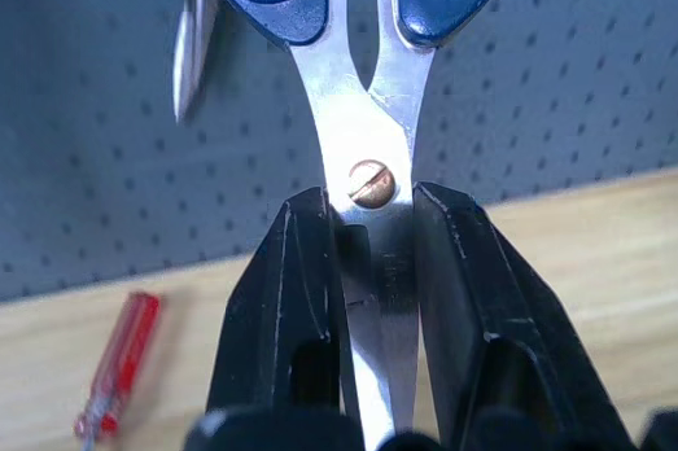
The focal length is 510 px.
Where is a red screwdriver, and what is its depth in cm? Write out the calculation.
Location: (117, 364)
Edges: (96, 372), (134, 387)
Span in the image = sqrt((134 - 96)**2 + (387 - 372)**2) = 41 px
Actual span ~ 2.2 cm
Depth = focal length * actual span / span in the image = 510 * 2.2 / 41 = 27.4 cm
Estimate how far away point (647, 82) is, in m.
0.322
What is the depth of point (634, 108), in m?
0.334
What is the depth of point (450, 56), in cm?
28.8
